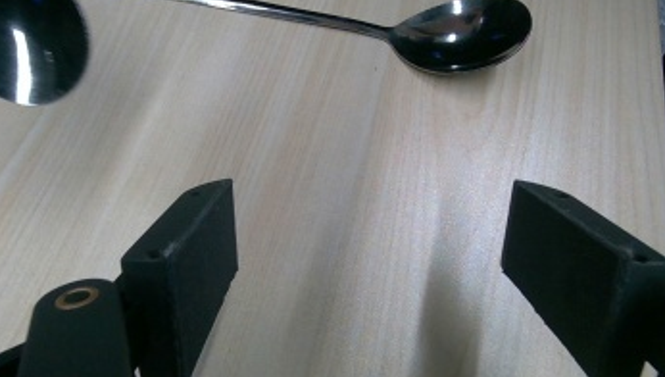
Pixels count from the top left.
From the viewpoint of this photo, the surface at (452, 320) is 12.7 cm away.
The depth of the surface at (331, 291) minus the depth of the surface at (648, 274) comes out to 6.8 cm.
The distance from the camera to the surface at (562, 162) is 14.7 cm.
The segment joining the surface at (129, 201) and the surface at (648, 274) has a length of 14.5 cm.
